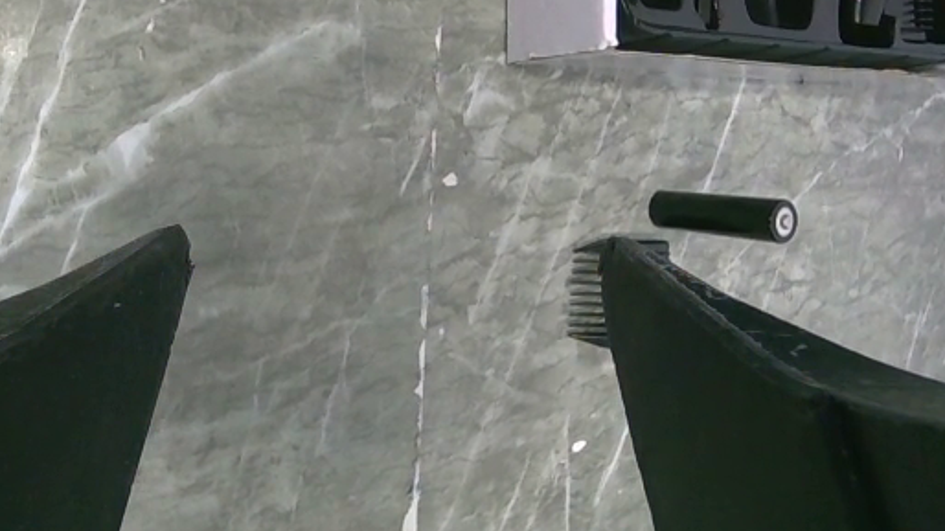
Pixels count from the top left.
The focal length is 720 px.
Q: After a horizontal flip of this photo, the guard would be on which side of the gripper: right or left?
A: left
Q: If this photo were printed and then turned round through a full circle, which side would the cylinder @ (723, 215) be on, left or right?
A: right
